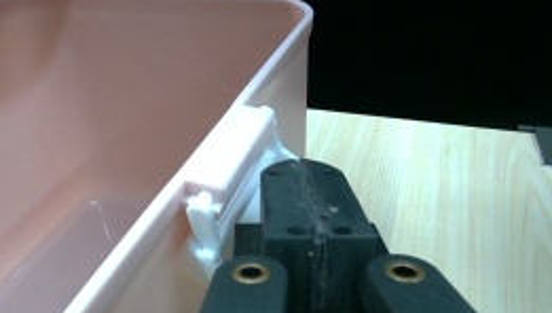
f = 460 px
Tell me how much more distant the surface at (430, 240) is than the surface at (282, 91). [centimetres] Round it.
about 11 centimeters
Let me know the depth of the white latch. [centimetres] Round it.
about 8 centimeters
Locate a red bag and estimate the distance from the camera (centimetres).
I don't see the red bag anywhere in the frame.
